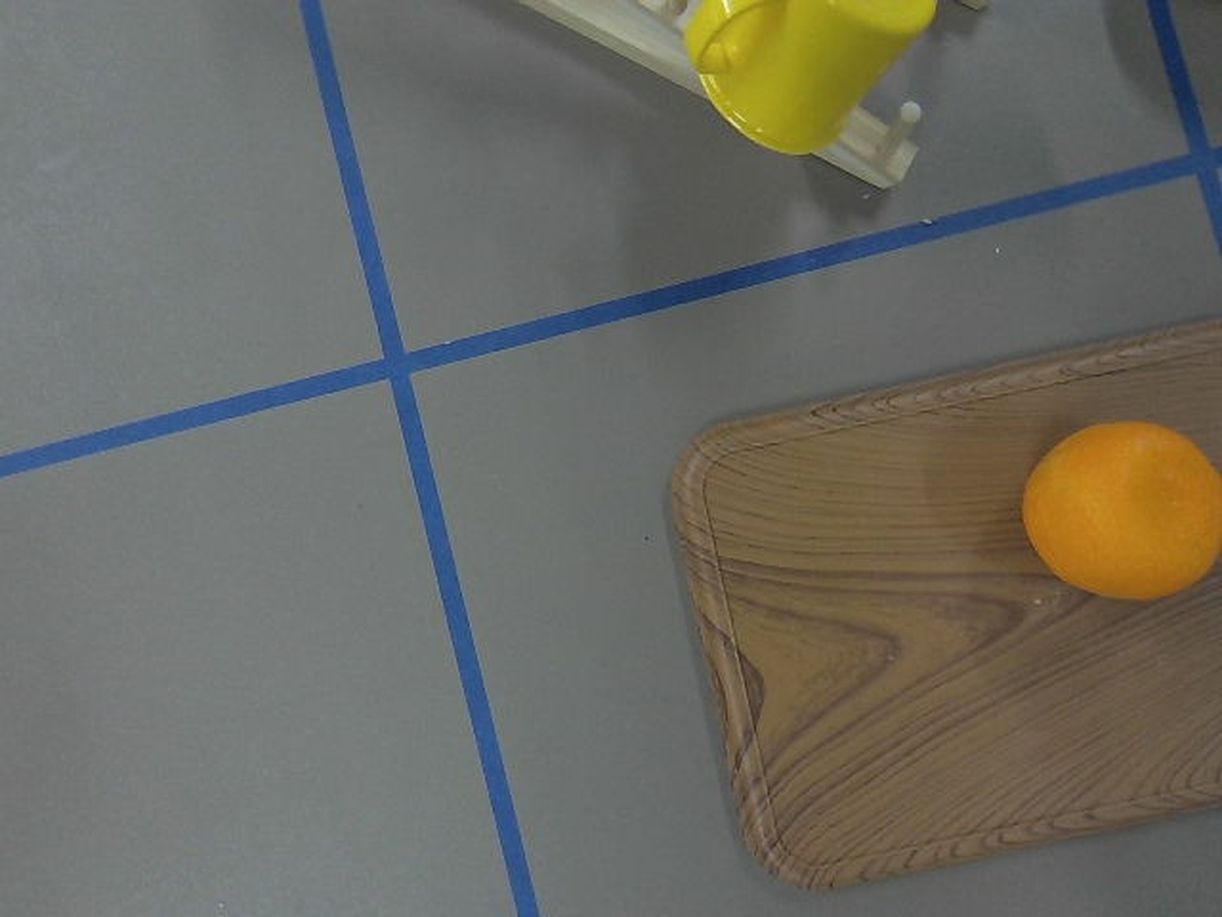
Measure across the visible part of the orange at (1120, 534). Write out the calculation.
Physical size: about 7.2 cm
Endpoints: (1120, 423), (1120, 598)
Size in the image = 598 - 423 = 175 px
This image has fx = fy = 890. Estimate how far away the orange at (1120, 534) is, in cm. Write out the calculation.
Depth = focal length * physical size / size in the image = 890 * 7.2 / 175 = 36.6 cm
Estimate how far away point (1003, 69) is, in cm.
43.0
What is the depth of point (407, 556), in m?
0.428
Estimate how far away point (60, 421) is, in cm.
43.5
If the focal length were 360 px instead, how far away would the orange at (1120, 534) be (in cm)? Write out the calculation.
Depth = focal length * physical size / size in the image = 360 * 7.2 / 175 = 14.8 cm
